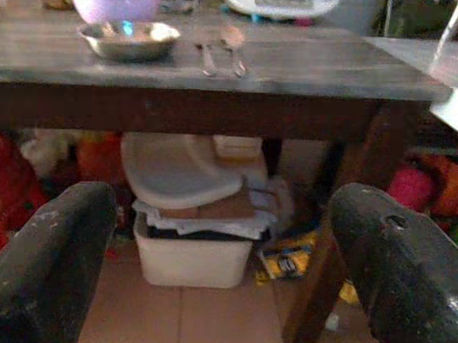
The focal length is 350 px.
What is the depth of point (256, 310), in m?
0.95
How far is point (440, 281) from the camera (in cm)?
6.1
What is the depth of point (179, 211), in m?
0.88
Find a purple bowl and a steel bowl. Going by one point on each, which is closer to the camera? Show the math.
Purple bowl: at (95, 8), depth: about 50.4 cm
Steel bowl: at (136, 45), depth: about 41.5 cm
Depths: 41.5 < 50.4
Closer: steel bowl
